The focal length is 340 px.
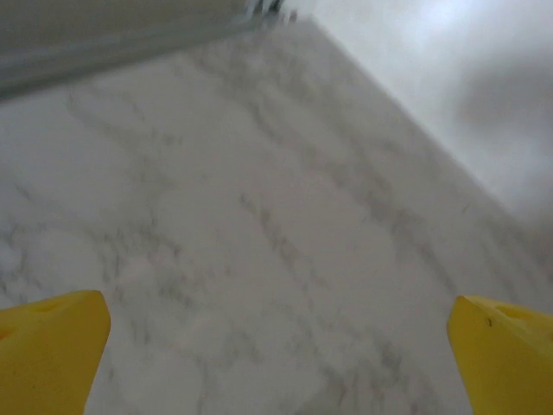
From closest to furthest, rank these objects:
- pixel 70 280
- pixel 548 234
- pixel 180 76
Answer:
pixel 70 280
pixel 180 76
pixel 548 234

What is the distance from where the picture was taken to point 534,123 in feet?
1.338

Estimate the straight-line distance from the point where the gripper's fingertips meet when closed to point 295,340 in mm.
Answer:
144

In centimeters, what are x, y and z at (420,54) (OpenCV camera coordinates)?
(18.9, -19.8, 43.7)

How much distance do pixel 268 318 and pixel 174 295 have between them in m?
0.063

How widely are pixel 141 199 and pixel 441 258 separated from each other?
0.293 meters

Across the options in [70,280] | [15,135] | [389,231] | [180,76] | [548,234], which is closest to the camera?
[70,280]

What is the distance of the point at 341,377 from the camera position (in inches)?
8.97

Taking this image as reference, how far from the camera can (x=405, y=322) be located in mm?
280

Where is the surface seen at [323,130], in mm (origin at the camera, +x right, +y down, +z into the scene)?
(52, -80, 362)

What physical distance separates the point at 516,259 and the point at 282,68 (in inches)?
14.59

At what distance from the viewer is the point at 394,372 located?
9.84 inches

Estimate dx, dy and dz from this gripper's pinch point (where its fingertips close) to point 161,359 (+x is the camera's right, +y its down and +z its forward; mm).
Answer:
(-63, 54, 88)

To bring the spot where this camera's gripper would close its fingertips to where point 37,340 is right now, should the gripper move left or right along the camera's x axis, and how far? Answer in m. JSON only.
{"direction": "left", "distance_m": 0.050}

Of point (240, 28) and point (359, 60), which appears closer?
point (240, 28)

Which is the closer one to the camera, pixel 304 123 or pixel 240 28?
pixel 304 123

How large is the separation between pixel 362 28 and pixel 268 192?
12.54 inches

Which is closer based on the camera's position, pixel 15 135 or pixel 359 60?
pixel 15 135

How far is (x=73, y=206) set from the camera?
20.1 centimetres

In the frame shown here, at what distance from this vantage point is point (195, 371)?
18.8 centimetres

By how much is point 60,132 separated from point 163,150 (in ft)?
0.219

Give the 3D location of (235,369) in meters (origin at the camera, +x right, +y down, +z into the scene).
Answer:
(-0.023, 0.096, 0.198)

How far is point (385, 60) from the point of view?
0.465 metres

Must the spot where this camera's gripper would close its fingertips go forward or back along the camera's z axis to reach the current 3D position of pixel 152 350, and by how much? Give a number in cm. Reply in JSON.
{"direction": "forward", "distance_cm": 8.8}

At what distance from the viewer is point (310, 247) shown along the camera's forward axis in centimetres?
27.2

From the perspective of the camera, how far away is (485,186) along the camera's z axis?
478 millimetres

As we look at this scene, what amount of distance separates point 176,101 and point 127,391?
0.214 metres
